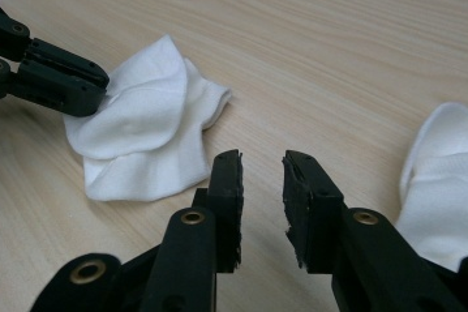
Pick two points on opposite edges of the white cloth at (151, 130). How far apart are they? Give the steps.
Actual span ≈ 9.0 cm
Edges: (86, 191), (206, 81)
Span in pixels = √((206 - 86)² + (191 - 81)²) = 163 px
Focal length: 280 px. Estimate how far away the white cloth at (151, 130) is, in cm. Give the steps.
Distance = focal length × actual span / span in pixels = 280 × 9.0 / 163 = 15.5 cm
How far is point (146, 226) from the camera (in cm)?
13.5
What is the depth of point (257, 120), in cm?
16.6
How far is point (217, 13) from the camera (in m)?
0.23
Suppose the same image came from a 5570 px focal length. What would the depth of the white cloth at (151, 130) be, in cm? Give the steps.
Distance = focal length × actual span / span in pixels = 5570 × 9.0 / 163 = 307.5 cm
